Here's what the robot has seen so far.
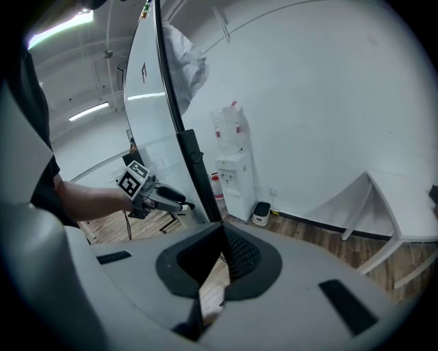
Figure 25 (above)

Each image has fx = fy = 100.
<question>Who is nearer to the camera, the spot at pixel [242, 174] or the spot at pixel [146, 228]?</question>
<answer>the spot at pixel [242, 174]</answer>
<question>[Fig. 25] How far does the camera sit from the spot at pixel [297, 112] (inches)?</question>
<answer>25.0 inches</answer>
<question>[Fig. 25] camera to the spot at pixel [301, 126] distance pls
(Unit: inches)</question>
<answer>26.1 inches</answer>
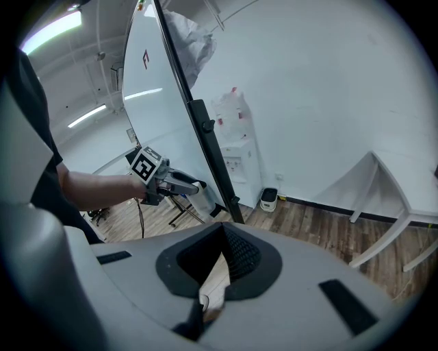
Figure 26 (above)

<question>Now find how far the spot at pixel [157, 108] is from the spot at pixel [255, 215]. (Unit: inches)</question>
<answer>51.7 inches</answer>
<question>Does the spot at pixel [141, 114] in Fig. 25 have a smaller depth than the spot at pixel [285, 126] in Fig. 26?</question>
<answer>yep</answer>
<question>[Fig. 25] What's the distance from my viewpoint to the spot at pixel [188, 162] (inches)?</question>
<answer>8.2 inches</answer>
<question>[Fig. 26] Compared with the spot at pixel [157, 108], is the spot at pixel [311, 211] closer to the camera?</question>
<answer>nope</answer>
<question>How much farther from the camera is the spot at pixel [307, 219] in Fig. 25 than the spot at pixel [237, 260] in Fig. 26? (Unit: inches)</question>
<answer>33.3 inches</answer>
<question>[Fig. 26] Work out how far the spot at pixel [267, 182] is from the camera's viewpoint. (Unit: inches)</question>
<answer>48.4 inches</answer>
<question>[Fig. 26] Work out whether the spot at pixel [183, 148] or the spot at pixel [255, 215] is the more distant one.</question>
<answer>the spot at pixel [255, 215]</answer>
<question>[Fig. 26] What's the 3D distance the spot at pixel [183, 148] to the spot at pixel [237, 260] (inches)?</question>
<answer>12.4 inches</answer>
